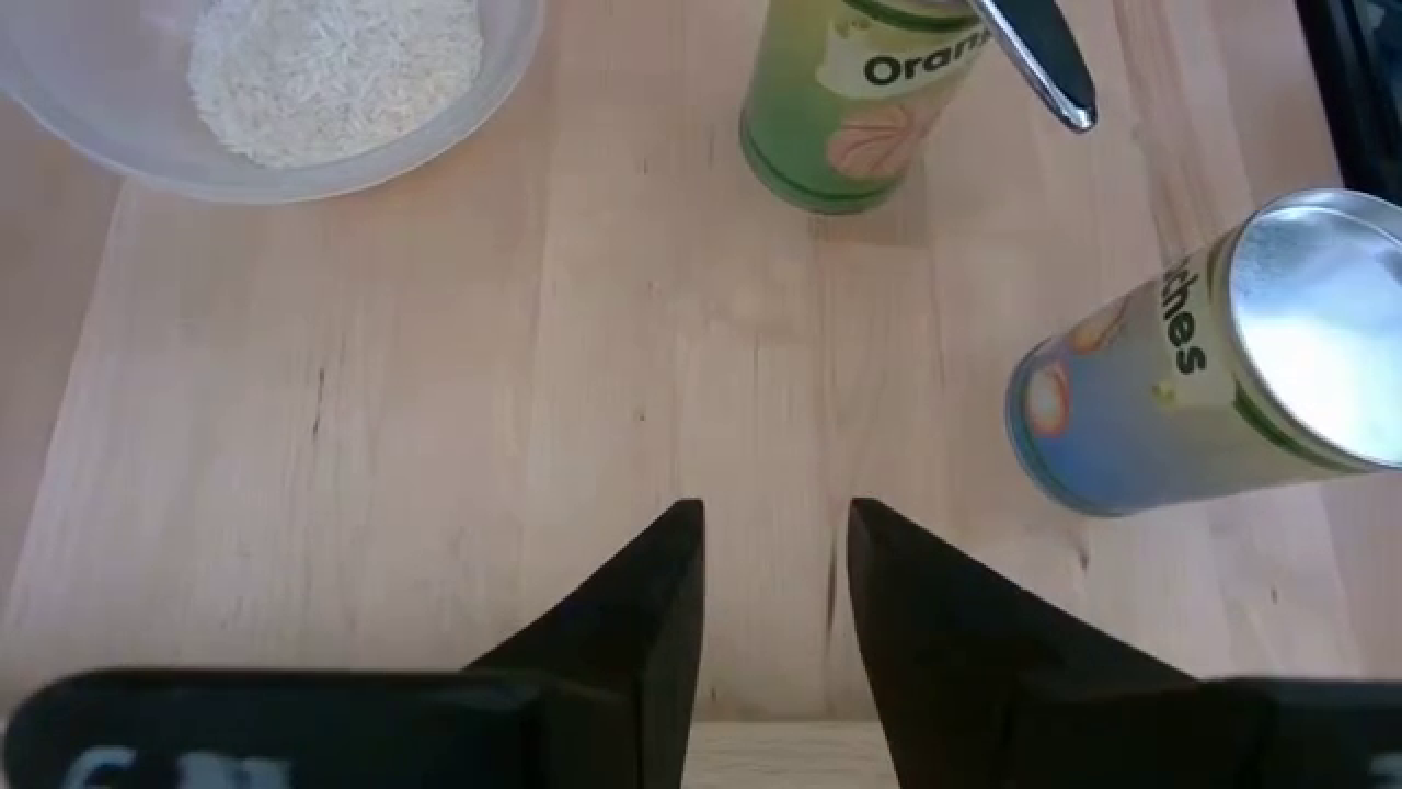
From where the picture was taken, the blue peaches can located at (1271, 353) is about 15.5cm away.
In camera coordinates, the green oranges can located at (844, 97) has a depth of 20.7cm.
